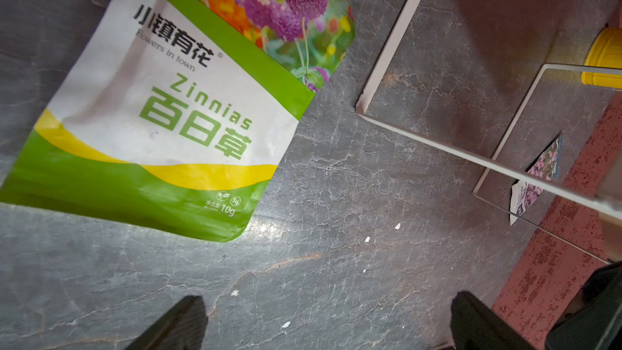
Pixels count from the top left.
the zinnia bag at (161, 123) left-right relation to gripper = left
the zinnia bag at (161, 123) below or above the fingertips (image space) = above
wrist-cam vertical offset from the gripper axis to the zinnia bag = up 4.2 cm
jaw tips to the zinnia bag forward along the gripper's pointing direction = 6.8 cm
